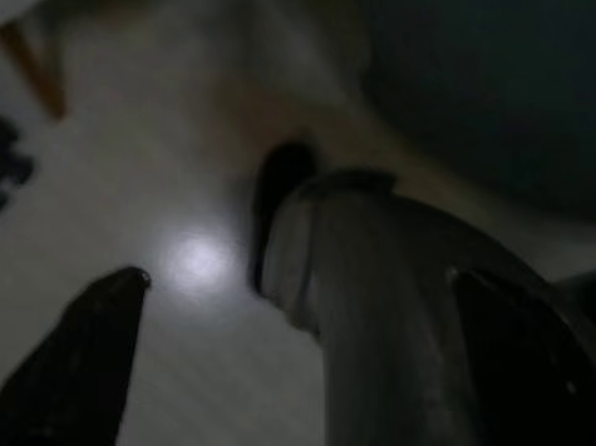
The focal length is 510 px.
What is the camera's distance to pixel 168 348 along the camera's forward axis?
0.64 meters

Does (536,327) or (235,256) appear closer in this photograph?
(536,327)

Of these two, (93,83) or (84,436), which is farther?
(93,83)

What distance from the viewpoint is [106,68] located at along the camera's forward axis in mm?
579

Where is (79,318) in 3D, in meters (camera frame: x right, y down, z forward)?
(-0.036, 0.016, 0.082)

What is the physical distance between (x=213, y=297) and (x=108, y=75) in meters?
0.29

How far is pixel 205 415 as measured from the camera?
65.5 centimetres

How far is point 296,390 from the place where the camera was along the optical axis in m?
0.65

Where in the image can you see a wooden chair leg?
(34, 69)

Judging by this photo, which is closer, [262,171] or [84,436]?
[84,436]

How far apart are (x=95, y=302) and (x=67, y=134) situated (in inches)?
22.13

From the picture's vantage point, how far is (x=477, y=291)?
102 mm

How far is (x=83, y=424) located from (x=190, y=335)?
58.8 centimetres

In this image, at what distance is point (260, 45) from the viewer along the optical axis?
597mm

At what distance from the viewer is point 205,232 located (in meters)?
0.62

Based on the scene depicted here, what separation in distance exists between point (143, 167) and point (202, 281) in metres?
0.16

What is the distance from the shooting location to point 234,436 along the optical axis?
2.172ft

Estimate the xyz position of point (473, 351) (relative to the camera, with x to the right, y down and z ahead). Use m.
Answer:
(0.035, 0.026, 0.104)
